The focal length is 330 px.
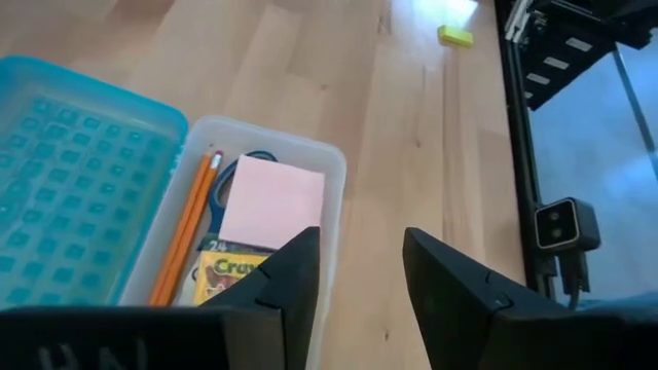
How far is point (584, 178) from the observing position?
1716 millimetres

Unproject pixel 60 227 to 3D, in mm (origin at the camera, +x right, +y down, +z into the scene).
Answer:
(-196, 29, 238)

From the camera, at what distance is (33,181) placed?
9.60 inches

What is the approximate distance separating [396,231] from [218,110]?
0.680 feet

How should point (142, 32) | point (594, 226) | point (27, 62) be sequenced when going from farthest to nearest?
1. point (142, 32)
2. point (594, 226)
3. point (27, 62)

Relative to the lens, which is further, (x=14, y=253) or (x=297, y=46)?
(x=297, y=46)

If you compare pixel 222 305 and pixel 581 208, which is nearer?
pixel 222 305

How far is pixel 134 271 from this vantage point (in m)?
0.234

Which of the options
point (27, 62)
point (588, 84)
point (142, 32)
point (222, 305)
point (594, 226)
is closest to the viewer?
point (222, 305)

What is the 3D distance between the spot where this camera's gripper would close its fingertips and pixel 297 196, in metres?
0.178

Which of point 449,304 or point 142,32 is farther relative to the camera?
point 142,32

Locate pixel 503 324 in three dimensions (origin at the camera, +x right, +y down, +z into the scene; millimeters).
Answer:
(29, 23, 55)

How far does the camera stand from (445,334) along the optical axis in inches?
3.05

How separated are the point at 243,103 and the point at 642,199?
7.375 ft

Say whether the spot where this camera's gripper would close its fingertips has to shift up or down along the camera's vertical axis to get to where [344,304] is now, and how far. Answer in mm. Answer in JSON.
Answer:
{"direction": "down", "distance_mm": 77}

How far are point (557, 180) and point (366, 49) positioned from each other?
166.0 centimetres

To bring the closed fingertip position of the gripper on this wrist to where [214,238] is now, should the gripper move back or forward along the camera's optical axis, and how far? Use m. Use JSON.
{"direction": "forward", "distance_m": 0.145}

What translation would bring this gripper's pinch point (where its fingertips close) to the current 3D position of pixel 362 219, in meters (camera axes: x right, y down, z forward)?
(0.018, 0.010, 0.201)

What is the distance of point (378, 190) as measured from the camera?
0.329 meters

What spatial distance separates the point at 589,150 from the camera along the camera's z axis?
5.980 feet

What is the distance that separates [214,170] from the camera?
28.9 cm

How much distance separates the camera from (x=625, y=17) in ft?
1.765

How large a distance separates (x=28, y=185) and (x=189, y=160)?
0.112 m

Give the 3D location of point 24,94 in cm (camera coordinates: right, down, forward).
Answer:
(-24.1, -7.4, 25.8)

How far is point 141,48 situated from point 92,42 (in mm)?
43

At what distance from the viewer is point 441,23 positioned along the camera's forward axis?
480 mm

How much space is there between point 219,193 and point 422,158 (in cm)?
21.1
